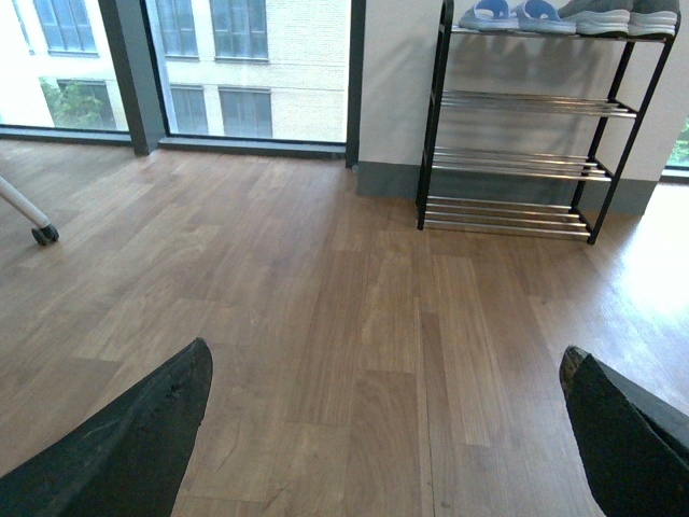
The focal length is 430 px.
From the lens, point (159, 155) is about one hundred sixty-seven centimetres away.
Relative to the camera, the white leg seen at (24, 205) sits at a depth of one hundred four centimetres.
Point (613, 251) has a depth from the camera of one hundred sixteen centimetres.
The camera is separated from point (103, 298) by ninety-one centimetres.
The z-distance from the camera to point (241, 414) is sixty-eight centimetres.
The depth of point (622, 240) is one hundred twenty-one centimetres.
